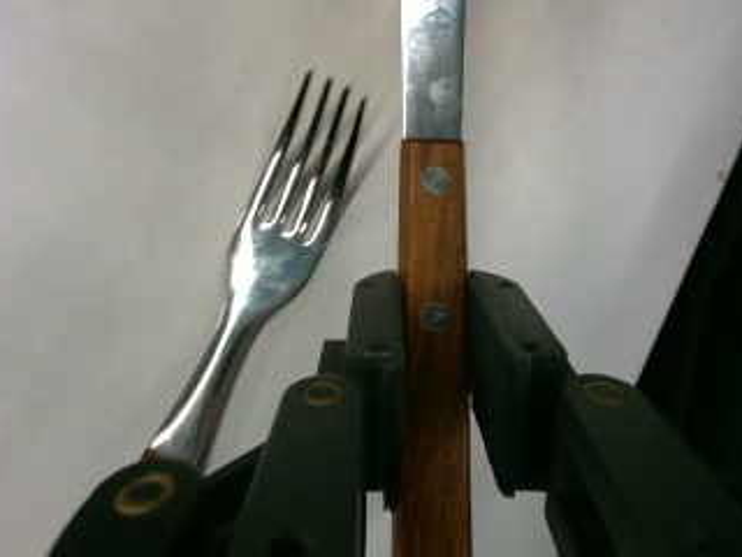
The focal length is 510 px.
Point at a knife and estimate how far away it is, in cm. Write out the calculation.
Position in the image: (432, 219)
Opposite edges: (399, 278), (464, 278)
Size in the image = 464 − 399 = 65 px
Physical size ≈ 1.1 cm
Depth = focal length × physical size / size in the image = 510 × 1.1 / 65 = 8.6 cm
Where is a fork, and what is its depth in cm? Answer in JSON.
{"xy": [274, 249], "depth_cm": 14.1}
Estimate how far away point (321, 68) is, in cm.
14.9
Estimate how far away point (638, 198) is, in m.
0.154
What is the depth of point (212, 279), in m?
0.139
